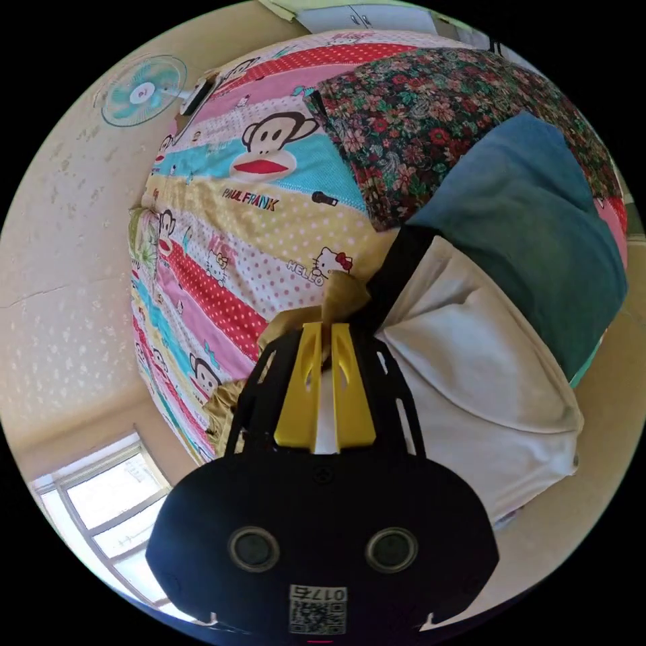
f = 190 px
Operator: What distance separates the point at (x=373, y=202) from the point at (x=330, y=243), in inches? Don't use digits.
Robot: three inches
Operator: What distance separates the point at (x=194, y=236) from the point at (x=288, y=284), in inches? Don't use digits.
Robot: thirteen inches
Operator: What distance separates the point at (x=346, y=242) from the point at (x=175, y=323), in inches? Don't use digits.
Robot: twenty-four inches
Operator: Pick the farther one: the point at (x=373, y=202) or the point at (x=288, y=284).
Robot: the point at (x=288, y=284)
